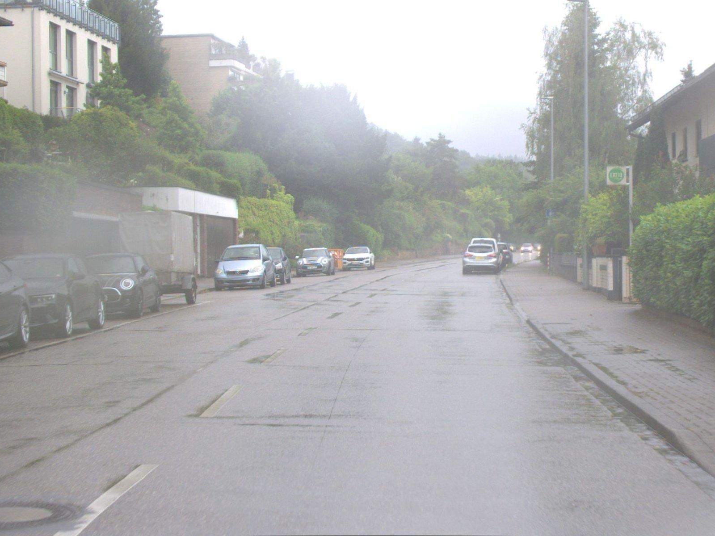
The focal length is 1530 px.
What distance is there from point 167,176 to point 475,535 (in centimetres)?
5865

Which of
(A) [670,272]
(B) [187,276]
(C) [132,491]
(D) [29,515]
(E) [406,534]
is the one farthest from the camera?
(B) [187,276]

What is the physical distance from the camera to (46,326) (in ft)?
78.4

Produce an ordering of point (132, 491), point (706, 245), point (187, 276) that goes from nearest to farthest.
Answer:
point (132, 491)
point (706, 245)
point (187, 276)

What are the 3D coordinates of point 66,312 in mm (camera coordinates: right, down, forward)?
(-4860, 744, 25632)

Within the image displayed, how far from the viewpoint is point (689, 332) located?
22.5m

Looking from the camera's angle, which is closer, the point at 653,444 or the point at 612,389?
the point at 653,444

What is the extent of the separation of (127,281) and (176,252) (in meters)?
5.98

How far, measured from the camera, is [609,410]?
536 inches

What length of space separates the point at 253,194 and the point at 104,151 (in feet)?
49.0

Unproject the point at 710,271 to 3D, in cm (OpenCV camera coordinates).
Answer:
(545, 6, 2361)

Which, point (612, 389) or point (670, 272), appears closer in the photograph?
point (612, 389)

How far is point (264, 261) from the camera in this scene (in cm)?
5301

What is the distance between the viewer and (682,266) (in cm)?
2679

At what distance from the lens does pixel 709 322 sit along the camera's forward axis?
2421 centimetres

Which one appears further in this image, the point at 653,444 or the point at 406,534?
the point at 653,444

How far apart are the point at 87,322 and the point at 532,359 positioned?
9.90 meters

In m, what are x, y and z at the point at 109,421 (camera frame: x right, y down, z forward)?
(-2.09, 1.29, 12.94)

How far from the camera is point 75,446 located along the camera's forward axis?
37.5ft

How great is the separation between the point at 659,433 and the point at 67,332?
16648mm

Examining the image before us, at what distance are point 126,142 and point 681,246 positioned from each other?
36391mm

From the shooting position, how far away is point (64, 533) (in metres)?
8.10

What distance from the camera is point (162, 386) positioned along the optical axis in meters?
16.1
